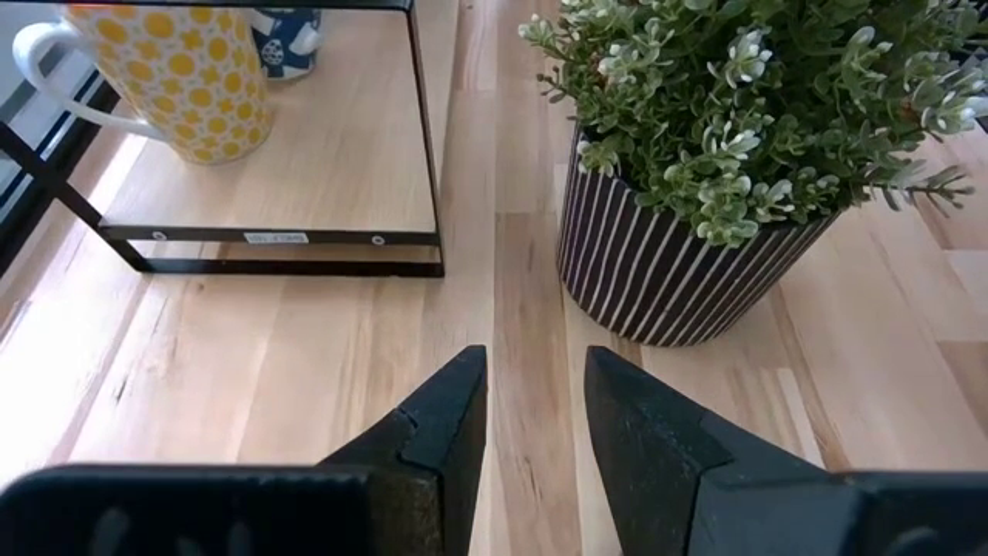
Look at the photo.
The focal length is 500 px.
left or right from the gripper to the potted plant: Right.
the black frame bar located at (50, 183) lateral displacement relative to the gripper: Left by 25.0 cm.
the yellow-dotted mug sideways distance from gripper: Left by 17.9 cm.
the potted plant forward separation from the jaw tips along the tool axis: 7.7 cm.
the yellow-dotted mug offset from the gripper tips along pointing direction: 18.4 cm.
the black frame bar located at (50, 183) offset from the gripper tips along pointing direction: 16.9 cm.
